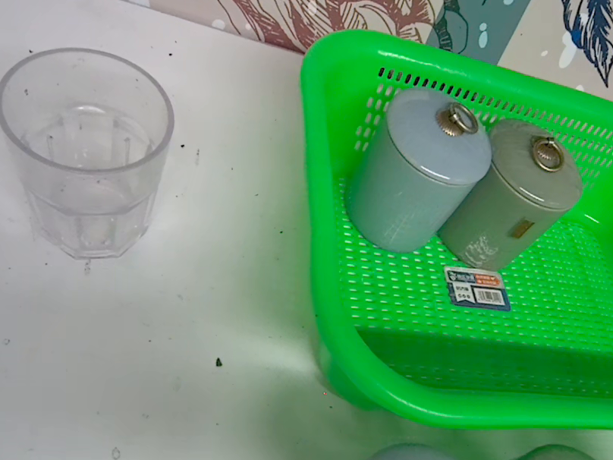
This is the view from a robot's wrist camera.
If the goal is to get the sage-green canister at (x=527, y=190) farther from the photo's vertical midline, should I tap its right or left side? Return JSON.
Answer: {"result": "left"}
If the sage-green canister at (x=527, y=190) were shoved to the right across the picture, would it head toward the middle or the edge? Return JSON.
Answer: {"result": "the edge"}
